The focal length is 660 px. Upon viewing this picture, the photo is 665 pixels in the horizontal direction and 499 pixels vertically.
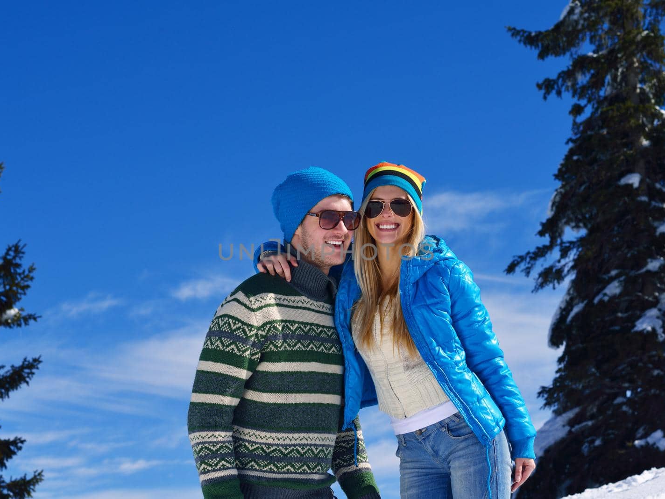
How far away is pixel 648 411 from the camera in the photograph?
39.6 ft

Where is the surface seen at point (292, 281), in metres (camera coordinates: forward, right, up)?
(3.49, -0.21, -0.17)

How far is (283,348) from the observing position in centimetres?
328

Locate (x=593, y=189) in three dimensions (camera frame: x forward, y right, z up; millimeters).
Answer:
(13808, 5401, 1231)

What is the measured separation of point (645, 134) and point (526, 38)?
3.76 metres

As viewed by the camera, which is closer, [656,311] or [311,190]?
[311,190]

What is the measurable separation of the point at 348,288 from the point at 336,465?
1.02 metres

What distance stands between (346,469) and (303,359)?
811 millimetres

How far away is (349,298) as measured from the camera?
3.51 m

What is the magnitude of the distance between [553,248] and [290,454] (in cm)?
1263

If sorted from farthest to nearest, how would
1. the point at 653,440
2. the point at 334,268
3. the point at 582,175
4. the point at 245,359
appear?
the point at 582,175
the point at 653,440
the point at 334,268
the point at 245,359

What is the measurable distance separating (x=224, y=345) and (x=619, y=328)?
11.5 m

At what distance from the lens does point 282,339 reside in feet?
10.8

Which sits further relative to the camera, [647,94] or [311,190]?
[647,94]

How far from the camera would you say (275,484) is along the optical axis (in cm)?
322

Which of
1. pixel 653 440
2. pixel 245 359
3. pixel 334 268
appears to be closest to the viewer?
pixel 245 359

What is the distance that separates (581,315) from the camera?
13.3 meters

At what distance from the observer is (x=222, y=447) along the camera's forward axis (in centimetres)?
306

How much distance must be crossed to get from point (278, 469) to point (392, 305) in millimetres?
981

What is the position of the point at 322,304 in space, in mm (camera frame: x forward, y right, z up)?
(3529, -51, -294)

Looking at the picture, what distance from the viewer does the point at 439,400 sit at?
3.19 m

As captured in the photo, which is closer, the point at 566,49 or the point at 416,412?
the point at 416,412

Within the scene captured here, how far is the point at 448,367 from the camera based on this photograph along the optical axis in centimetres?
312
